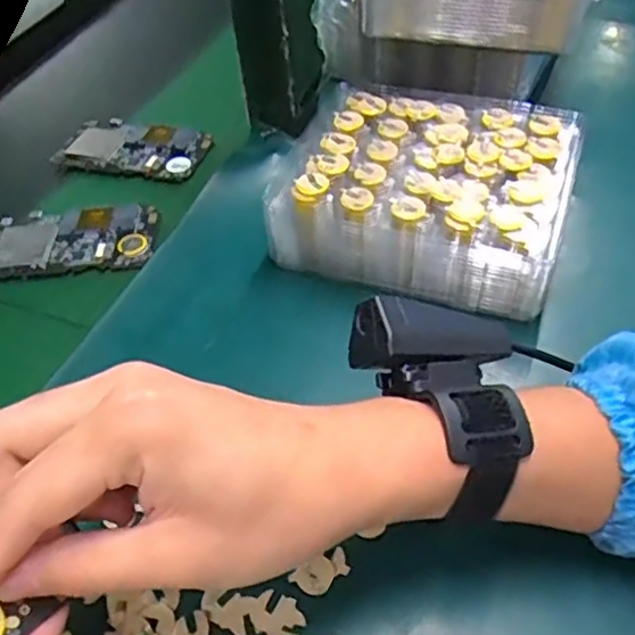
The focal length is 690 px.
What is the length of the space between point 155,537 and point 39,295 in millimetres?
281

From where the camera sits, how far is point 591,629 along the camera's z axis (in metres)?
0.30

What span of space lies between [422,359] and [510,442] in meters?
0.05

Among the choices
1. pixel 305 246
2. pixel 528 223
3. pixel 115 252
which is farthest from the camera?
pixel 115 252

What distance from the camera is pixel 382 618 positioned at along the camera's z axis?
30.2cm

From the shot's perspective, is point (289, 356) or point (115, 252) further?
point (115, 252)

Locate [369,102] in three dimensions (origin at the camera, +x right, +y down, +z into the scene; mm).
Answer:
(35, -145, 469)

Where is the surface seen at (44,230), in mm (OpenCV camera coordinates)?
(-199, -64, 499)

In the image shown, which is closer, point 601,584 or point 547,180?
point 601,584

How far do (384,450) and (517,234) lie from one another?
182mm

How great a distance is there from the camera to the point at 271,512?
232mm

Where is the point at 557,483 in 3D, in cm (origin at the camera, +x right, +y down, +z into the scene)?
(9.3, 6.5, 26.7)

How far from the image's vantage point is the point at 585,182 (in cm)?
50.0

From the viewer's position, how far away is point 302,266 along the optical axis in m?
0.44

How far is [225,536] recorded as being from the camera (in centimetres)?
22.8

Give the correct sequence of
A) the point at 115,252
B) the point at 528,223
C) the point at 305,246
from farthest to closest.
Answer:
1. the point at 115,252
2. the point at 305,246
3. the point at 528,223

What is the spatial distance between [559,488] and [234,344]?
214mm

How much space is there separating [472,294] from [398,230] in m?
0.06

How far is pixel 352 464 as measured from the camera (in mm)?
245

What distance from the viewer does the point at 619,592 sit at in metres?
0.31

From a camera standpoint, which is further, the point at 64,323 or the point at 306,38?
the point at 306,38

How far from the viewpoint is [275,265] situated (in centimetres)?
44.7

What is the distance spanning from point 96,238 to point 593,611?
1.265 ft
